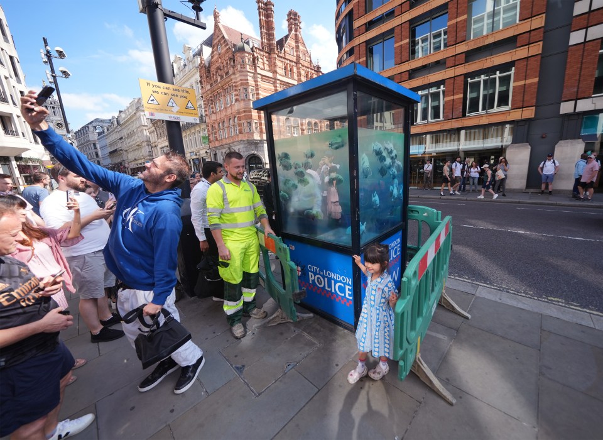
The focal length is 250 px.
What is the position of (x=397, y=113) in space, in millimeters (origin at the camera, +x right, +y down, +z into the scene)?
(1194, -1319, 3105)

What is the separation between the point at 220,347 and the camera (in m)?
2.77

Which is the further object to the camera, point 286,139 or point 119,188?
point 286,139

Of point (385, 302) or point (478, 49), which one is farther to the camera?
point (478, 49)

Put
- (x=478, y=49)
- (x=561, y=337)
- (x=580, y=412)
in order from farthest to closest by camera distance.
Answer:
1. (x=478, y=49)
2. (x=561, y=337)
3. (x=580, y=412)

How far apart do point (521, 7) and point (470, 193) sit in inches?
364

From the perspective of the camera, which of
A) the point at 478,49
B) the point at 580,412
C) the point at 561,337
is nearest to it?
the point at 580,412

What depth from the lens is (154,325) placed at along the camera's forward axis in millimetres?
2000

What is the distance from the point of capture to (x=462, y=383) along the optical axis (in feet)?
6.99

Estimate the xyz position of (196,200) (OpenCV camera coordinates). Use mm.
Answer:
(-1387, -262, 3326)

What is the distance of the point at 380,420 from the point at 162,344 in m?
1.76

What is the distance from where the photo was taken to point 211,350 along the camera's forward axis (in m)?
2.74

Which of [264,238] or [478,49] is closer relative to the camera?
[264,238]

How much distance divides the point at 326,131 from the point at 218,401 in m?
2.82

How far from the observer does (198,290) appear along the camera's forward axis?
342 centimetres

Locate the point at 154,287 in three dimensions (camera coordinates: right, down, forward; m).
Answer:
(-1.20, 0.55, 2.04)

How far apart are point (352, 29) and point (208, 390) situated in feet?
80.7

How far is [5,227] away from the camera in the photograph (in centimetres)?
148

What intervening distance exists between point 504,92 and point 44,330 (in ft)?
61.8

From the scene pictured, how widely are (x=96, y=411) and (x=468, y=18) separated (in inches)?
814

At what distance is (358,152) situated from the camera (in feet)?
8.12

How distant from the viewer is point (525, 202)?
33.0ft

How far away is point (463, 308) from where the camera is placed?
3.15 meters
